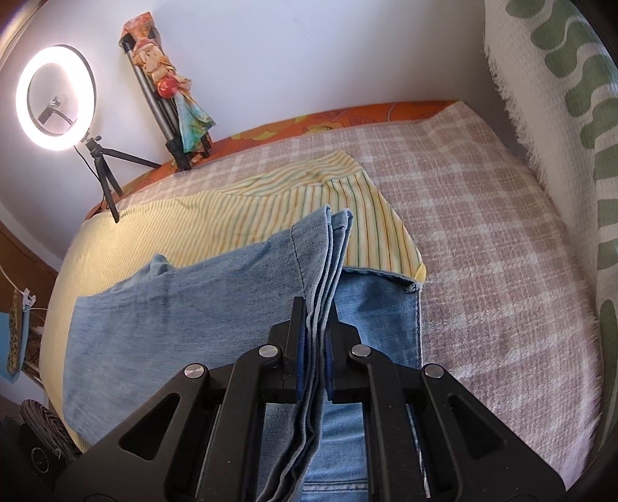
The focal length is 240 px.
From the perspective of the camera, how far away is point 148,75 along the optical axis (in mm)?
235

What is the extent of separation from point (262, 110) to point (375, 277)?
0.372 m

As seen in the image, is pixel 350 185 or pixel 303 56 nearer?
pixel 350 185

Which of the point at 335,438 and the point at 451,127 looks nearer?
the point at 335,438

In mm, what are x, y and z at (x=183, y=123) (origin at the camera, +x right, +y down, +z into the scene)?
(-207, -197, 312)

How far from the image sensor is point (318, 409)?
8.9cm

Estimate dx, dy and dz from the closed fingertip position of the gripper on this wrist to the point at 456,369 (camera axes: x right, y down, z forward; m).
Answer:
(0.103, 0.053, 0.002)

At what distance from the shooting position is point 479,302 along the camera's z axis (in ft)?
0.495

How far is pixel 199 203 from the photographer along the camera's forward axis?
30.1 cm

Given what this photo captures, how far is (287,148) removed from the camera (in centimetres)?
32.9

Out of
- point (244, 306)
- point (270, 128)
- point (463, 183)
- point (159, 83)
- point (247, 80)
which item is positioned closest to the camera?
point (244, 306)

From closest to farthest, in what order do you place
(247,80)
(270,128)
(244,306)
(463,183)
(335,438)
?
(335,438) < (244,306) < (463,183) < (247,80) < (270,128)

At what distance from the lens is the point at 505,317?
0.136 meters

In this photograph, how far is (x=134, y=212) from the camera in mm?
370

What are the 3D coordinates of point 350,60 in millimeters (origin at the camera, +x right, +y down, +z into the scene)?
(63, -293, 295)

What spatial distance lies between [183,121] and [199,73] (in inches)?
3.82

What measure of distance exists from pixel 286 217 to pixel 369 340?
14.9cm

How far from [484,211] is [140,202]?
551mm

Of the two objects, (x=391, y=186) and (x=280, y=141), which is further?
(x=280, y=141)

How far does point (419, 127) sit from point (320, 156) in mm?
150

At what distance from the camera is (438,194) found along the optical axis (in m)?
0.215

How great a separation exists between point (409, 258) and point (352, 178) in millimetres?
108

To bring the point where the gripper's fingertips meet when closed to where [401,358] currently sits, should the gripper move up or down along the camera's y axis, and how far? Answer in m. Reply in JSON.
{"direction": "down", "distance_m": 0.030}

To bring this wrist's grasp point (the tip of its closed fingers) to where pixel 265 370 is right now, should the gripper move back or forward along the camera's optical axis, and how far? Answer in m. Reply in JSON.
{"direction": "back", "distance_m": 0.060}

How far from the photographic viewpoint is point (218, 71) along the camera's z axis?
11.97 inches

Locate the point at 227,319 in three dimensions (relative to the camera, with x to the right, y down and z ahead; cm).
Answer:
(-6.1, 5.5, 16.1)

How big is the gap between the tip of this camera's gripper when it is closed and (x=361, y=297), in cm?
3.3
